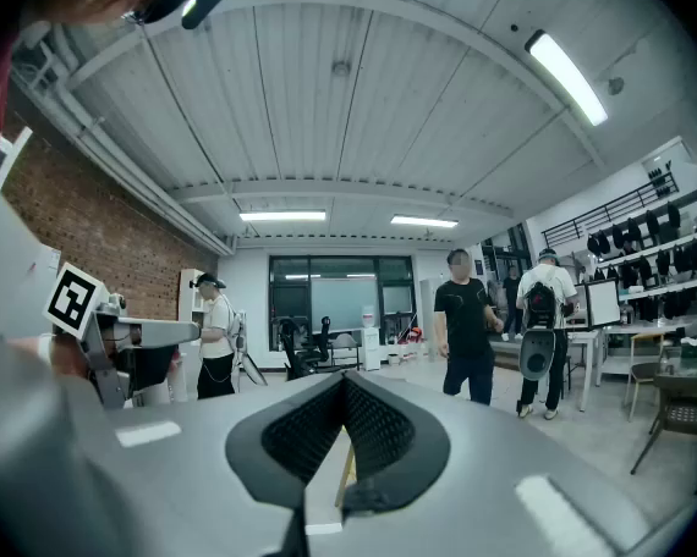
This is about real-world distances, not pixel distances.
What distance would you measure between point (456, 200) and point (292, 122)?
238.7 centimetres

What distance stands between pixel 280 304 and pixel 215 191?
8.549 ft

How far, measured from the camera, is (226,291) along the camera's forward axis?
3.434 m

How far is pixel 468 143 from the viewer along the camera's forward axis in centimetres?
152.9

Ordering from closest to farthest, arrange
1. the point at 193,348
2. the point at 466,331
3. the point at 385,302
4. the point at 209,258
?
the point at 466,331, the point at 193,348, the point at 209,258, the point at 385,302

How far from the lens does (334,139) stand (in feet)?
5.193

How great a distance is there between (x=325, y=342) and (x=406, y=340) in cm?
186.2

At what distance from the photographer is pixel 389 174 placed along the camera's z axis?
2113mm

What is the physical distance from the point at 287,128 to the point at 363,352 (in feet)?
12.039

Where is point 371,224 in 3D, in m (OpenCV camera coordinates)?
(0.440, -1.054, 3.481)

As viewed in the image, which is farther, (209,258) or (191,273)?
(209,258)

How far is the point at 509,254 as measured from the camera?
498.0 cm

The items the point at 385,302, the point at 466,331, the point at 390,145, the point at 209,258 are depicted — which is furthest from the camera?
the point at 385,302

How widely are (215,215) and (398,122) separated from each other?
2985 millimetres

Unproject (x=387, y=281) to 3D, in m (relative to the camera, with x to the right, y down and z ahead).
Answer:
(0.934, 0.072, 4.413)

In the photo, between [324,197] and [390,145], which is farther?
[324,197]

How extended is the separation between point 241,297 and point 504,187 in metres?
5.107

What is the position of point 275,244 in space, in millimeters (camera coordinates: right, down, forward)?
(-1550, -724, 3741)

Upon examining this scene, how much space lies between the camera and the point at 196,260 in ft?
8.832

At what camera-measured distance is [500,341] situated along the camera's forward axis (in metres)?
3.244

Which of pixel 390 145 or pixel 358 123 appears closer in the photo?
pixel 358 123

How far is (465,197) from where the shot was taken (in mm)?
2532

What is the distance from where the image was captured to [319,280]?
4.144 m
